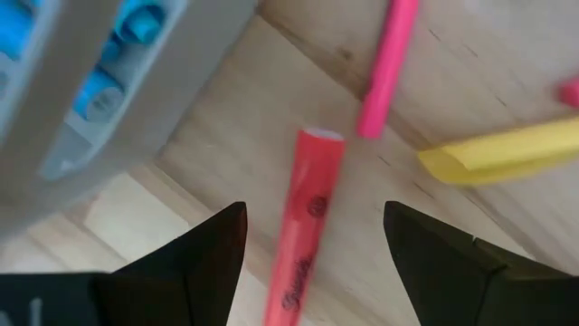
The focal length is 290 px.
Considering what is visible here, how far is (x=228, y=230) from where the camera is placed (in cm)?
8.2

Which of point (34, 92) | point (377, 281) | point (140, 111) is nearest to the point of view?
point (34, 92)

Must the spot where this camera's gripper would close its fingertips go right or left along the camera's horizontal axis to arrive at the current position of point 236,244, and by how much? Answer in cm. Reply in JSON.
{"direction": "left", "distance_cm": 2.7}

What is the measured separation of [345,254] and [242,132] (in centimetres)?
7.0

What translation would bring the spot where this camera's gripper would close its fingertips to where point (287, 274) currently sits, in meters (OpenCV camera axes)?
(-0.012, 0.025, 0.008)

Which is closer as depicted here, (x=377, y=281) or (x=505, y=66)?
(x=505, y=66)

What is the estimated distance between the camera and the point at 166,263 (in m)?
0.062

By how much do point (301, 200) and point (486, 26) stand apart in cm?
8.7

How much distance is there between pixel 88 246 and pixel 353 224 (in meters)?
0.137

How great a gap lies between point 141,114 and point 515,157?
123 mm

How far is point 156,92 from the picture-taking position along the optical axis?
0.084m

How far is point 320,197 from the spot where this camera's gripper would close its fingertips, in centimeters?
0.8

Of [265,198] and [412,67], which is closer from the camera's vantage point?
[412,67]

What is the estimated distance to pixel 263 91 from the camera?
11.6 centimetres

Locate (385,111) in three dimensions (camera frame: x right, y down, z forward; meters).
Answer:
(0.034, -0.020, 0.107)

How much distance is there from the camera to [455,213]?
118 mm

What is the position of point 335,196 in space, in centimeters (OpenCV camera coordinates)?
(1.8, 1.3, 12.4)

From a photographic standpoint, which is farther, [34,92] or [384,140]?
[384,140]

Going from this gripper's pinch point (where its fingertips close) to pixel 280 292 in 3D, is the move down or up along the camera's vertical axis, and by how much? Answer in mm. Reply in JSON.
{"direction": "down", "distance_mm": 33}

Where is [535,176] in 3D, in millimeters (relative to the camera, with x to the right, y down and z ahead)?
(92, 4, 109)

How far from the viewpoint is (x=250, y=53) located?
113 millimetres

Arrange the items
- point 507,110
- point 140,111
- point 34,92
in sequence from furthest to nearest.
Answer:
point 507,110 → point 140,111 → point 34,92

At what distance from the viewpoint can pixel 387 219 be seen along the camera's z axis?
0.105 meters

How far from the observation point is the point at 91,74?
11.0 cm

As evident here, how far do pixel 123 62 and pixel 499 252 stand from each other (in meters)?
0.141

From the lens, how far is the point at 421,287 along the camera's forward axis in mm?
83

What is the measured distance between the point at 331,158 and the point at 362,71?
0.116 ft
